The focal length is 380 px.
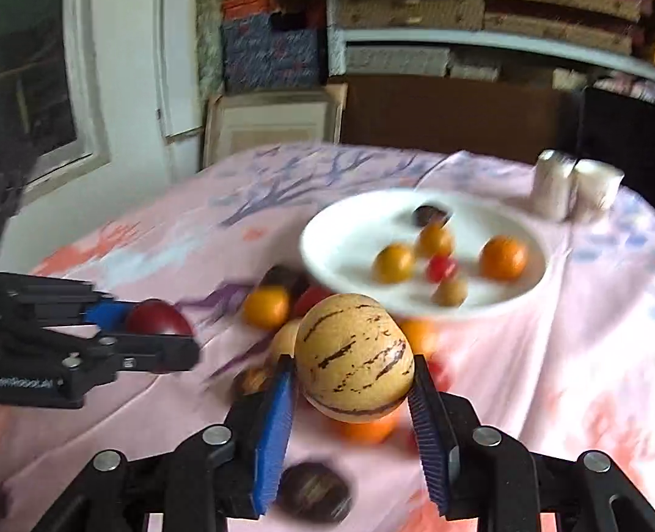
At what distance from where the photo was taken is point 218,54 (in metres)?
1.56

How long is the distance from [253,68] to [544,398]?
68.20 inches

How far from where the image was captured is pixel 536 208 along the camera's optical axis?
1.600ft

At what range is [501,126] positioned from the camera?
112.4cm

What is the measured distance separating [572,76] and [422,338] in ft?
4.30

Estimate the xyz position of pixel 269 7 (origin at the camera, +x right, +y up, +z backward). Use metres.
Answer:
(-0.285, 1.184, -1.417)

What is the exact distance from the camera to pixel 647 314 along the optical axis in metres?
0.27

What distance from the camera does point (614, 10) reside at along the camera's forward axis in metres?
0.72

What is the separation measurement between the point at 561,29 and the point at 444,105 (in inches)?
20.52

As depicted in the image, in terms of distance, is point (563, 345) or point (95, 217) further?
point (95, 217)

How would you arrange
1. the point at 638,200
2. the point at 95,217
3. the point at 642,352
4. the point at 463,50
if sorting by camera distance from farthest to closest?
the point at 95,217
the point at 463,50
the point at 638,200
the point at 642,352

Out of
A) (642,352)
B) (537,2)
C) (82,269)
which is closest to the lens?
(642,352)

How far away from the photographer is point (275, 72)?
59.55 inches

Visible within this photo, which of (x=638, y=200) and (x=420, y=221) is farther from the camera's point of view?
(x=638, y=200)

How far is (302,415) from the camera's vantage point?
244 mm

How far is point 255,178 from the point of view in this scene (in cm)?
67.5

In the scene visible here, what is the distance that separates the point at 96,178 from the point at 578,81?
1839 millimetres

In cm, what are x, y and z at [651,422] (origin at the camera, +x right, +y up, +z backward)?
(23.8, -11.7, -18.4)

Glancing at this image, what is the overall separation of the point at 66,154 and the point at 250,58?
35.96 inches

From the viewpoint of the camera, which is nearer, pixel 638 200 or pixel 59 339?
pixel 59 339

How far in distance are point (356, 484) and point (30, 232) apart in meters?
1.39

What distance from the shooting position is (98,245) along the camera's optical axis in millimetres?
473

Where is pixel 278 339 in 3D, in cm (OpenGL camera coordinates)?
(-3.7, -5.5, -27.8)
